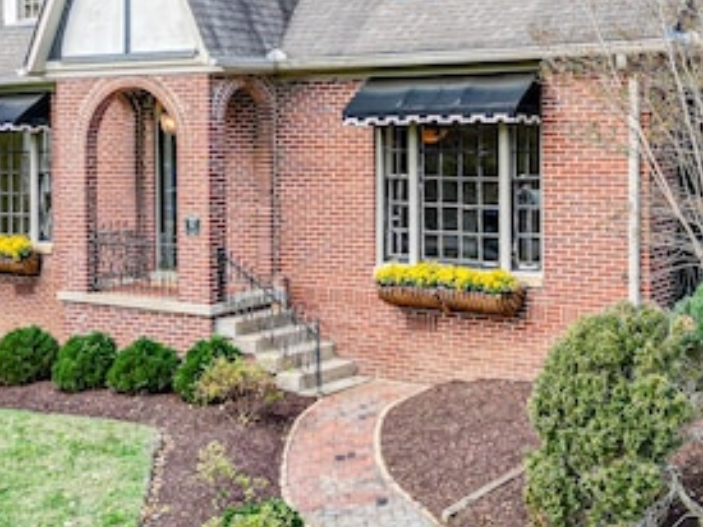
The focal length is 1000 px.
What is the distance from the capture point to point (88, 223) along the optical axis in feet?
44.3

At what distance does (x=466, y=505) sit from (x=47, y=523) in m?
3.19

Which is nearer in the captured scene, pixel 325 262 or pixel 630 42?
pixel 630 42

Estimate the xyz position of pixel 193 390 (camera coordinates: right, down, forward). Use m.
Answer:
(-1.67, 1.32, 11.20)

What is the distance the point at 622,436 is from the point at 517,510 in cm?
150

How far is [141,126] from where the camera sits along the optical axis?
14.8 metres

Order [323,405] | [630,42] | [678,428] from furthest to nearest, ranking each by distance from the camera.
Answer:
1. [323,405]
2. [630,42]
3. [678,428]

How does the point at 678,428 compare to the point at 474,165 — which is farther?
the point at 474,165

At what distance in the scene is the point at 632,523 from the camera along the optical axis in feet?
20.6

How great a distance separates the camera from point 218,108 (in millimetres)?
12317

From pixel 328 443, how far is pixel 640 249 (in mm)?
3754

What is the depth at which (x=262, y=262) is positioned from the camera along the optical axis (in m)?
13.2

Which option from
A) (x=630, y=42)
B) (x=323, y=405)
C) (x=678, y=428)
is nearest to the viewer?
(x=678, y=428)

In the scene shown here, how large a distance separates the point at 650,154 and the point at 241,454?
4.68 meters

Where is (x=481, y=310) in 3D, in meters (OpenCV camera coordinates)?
(1.48, 0.52, 11.30)

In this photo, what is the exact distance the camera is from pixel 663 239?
10292 millimetres

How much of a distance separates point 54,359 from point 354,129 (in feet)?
15.1

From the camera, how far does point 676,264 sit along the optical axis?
1061 centimetres

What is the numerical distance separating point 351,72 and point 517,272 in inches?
127

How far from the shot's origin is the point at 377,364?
12.5m

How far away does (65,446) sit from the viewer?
33.5 feet

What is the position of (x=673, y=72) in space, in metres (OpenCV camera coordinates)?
(2.81, -1.66, 8.41)
